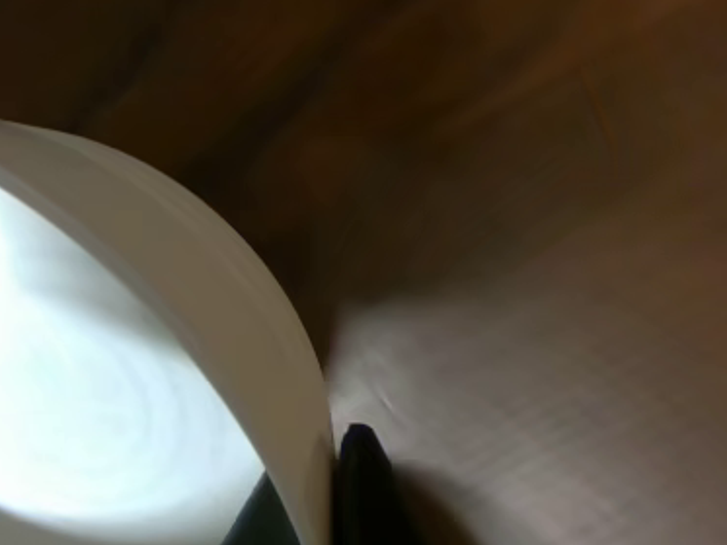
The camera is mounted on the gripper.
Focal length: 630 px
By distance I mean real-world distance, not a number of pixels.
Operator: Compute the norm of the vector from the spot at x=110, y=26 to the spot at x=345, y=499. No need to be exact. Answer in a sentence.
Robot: It comes to 88 mm.
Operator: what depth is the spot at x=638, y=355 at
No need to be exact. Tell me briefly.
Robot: Close to 126 mm.
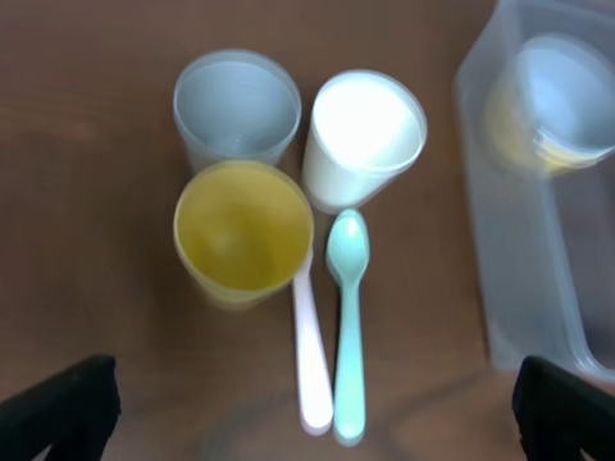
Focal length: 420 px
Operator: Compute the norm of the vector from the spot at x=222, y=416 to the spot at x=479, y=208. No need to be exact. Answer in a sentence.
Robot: It comes to 271 mm.
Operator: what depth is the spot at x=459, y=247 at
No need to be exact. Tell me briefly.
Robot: Close to 357 mm.
